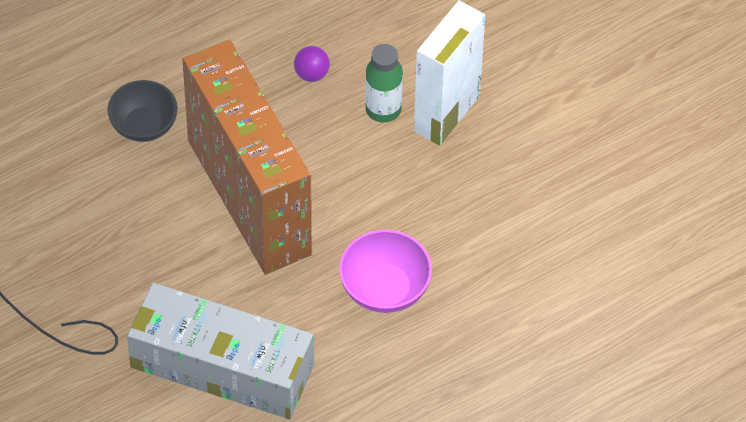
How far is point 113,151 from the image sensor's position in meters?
3.625

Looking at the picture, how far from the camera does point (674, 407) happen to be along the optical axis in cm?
345.0

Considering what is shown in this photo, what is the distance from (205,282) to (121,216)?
131 mm

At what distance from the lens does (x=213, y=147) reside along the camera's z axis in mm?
3525

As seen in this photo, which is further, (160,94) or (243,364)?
(160,94)

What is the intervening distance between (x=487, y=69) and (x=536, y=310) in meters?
0.332

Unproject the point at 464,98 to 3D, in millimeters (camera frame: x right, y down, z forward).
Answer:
(106, -130, 3625)

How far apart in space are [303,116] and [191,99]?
0.173 meters

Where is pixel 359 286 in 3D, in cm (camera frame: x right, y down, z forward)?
(-1.5, 8.4, 352.4)

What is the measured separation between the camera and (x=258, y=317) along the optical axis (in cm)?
342.6

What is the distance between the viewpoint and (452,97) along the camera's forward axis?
358.3 centimetres

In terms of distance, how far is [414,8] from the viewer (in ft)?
12.270

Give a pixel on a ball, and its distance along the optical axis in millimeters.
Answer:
[311,63], 3648 millimeters

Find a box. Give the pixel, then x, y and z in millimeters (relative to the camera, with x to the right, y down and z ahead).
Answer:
(221,351), at (-164, 151, 3402)

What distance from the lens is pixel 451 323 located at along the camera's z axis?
137.97 inches

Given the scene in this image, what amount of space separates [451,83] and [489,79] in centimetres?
13.9

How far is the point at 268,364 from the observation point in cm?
339.4
